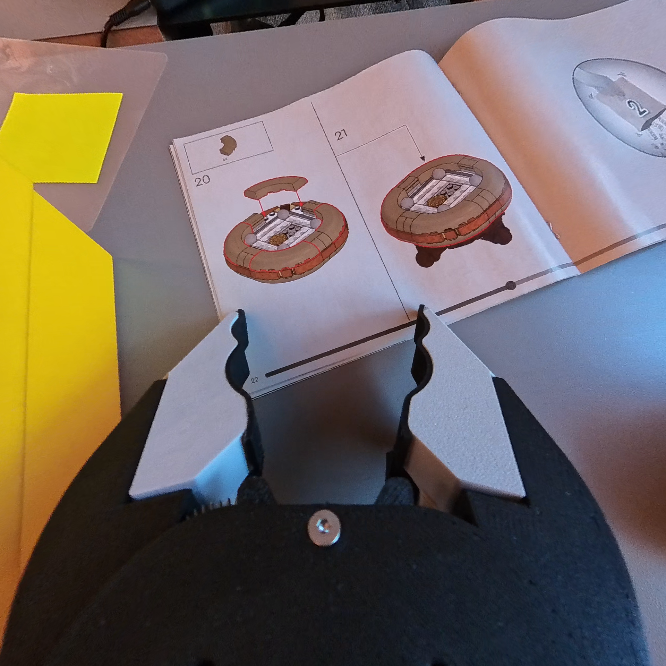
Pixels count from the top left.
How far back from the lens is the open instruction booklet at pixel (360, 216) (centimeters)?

16.7 cm

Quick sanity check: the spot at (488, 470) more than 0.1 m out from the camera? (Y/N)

N

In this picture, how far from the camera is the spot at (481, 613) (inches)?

1.6 in

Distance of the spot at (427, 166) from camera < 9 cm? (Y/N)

N

